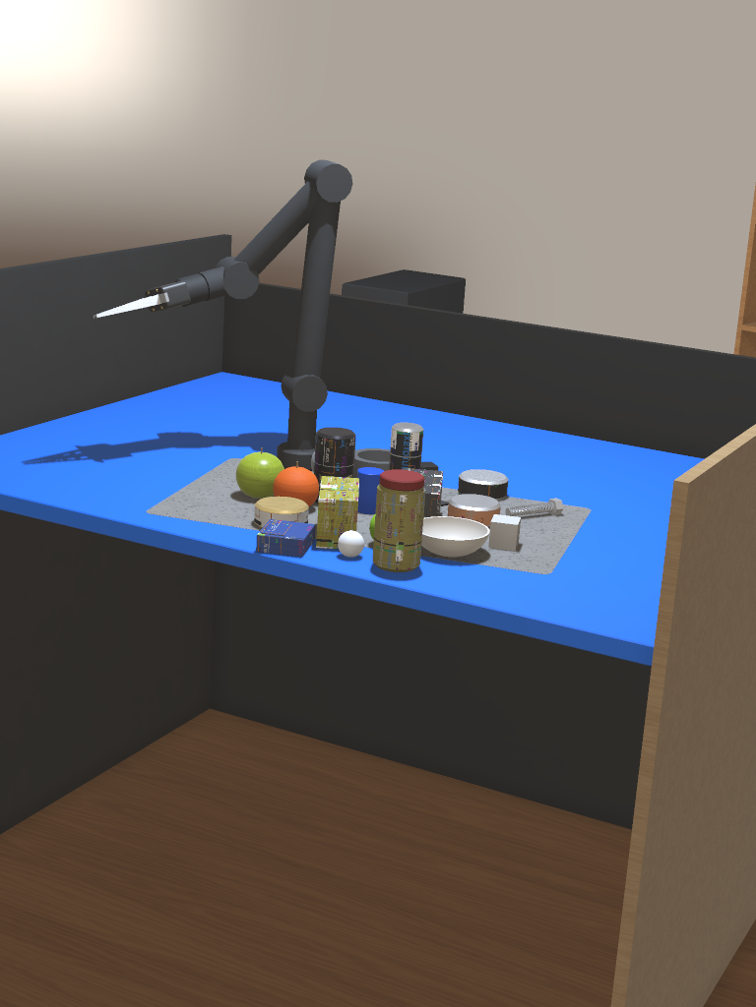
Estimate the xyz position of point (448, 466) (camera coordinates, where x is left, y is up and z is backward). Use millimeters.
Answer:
(-129, 68, -2988)

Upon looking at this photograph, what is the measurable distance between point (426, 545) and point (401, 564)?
0.09m

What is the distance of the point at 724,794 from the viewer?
2643 mm

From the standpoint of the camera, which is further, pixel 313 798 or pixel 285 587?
pixel 285 587

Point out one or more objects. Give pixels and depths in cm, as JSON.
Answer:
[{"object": "box", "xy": [337, 509], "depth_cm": 246.7}, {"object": "bowl", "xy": [453, 535], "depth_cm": 254.6}]

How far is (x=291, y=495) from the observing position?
2629 millimetres

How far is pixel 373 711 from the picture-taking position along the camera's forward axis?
11.992ft

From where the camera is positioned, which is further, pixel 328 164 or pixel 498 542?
pixel 328 164

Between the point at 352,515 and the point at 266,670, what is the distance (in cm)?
136.7

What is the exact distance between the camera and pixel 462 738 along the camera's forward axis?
356.2 cm

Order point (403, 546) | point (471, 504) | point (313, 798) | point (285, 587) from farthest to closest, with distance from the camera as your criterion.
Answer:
1. point (285, 587)
2. point (313, 798)
3. point (471, 504)
4. point (403, 546)

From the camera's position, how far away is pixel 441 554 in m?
2.47

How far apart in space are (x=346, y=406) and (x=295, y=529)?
0.95 meters

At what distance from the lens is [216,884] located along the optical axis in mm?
3099

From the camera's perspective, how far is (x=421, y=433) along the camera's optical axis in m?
2.70

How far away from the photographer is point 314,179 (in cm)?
276.3

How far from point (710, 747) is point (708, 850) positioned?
0.22 meters

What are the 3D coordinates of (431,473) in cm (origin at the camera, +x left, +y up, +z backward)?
(-8.8, 4.9, -266.7)
